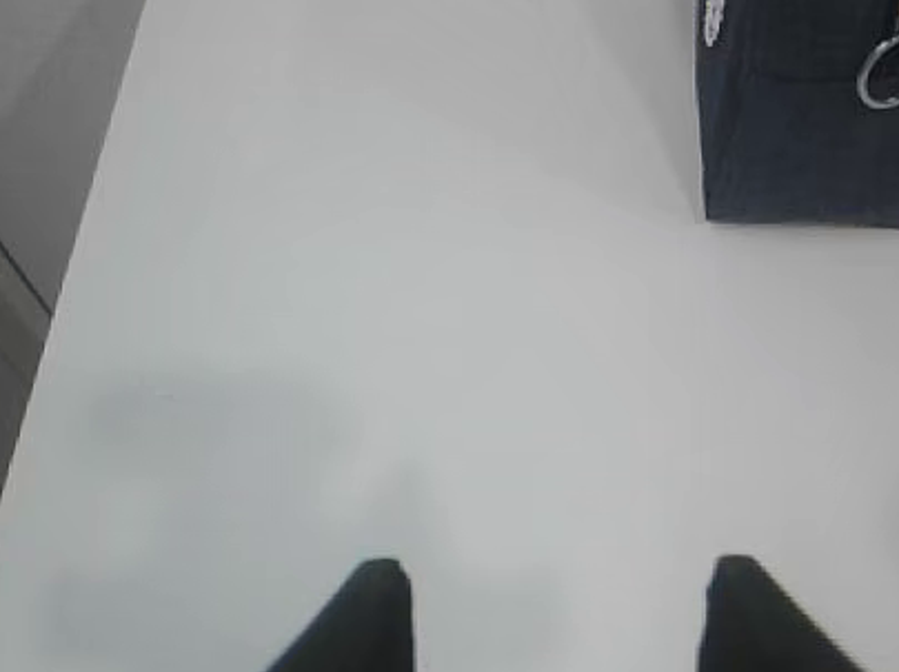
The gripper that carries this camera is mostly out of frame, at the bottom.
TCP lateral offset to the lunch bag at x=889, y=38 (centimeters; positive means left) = -12
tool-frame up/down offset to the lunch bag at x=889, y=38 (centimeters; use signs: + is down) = -4
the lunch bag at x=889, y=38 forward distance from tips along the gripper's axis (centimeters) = 29
